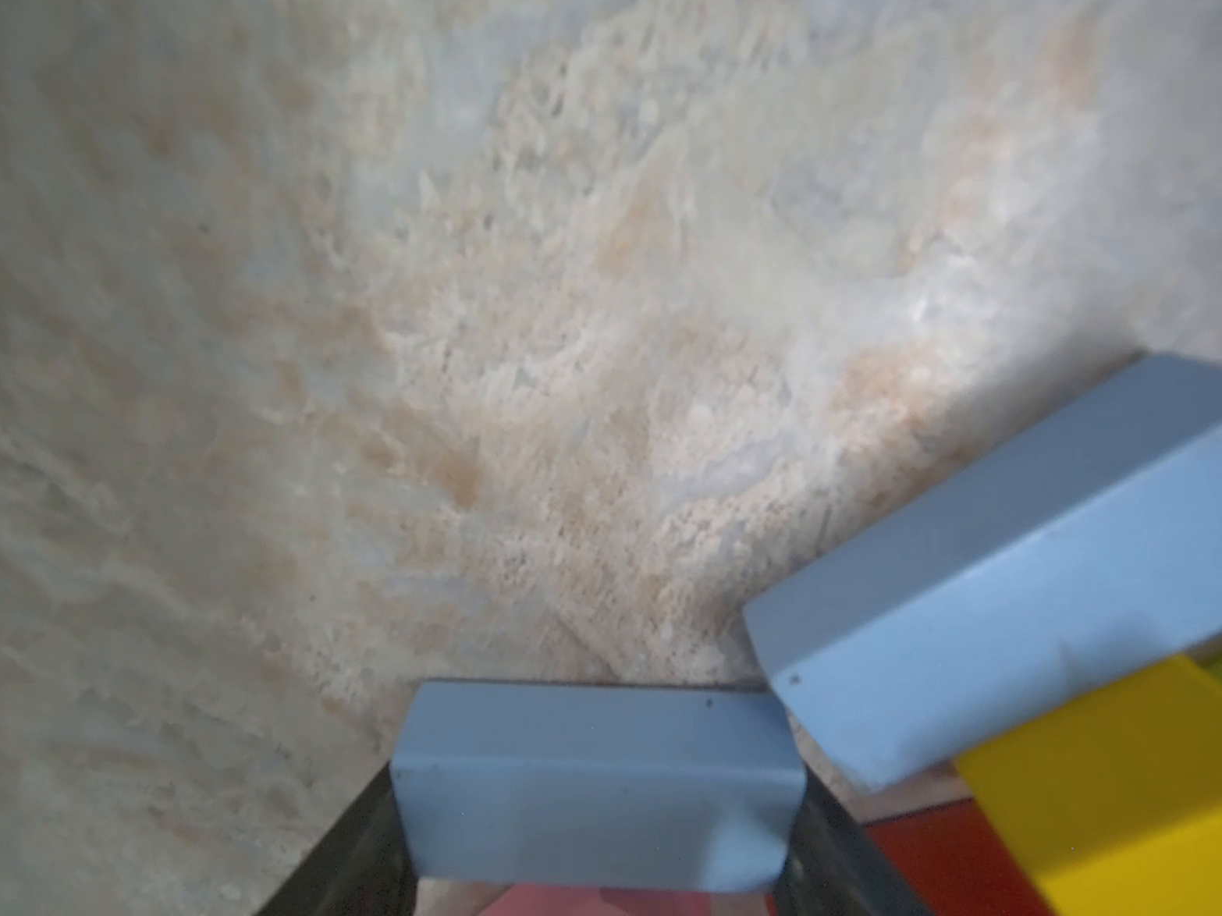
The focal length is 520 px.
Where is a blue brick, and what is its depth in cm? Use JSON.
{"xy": [1134, 527], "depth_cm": 5.7}
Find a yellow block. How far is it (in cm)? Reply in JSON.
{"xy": [1156, 804], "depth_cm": 5.7}
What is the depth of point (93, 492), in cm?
7.1
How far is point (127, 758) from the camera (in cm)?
9.1
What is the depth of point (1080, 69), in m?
0.052
